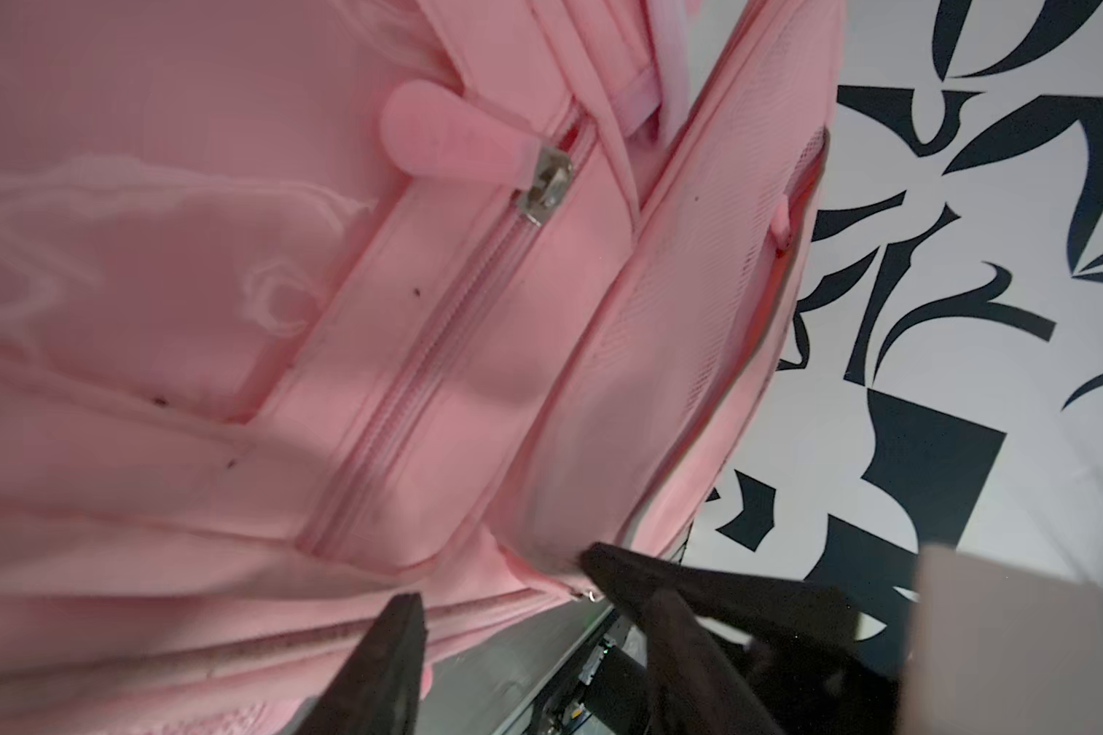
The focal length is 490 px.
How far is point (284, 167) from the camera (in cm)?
6.5
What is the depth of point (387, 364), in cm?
8.6
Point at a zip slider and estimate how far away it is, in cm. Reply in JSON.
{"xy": [442, 138], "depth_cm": 7.4}
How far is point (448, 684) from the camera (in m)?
0.30
